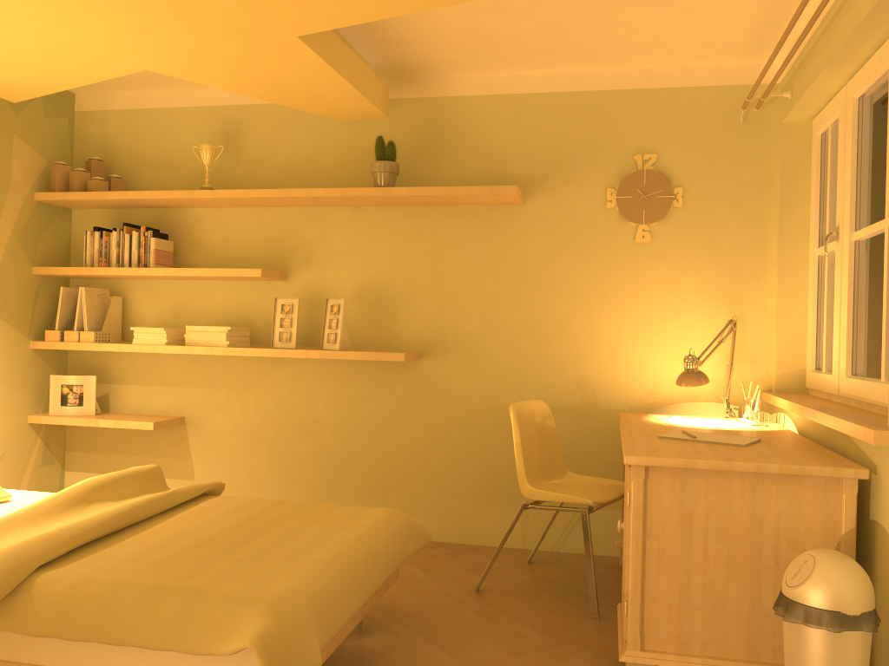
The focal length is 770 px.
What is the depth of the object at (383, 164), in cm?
385.4
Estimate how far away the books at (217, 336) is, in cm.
406.2
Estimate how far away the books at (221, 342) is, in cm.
406.8
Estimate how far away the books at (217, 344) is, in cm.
406.8
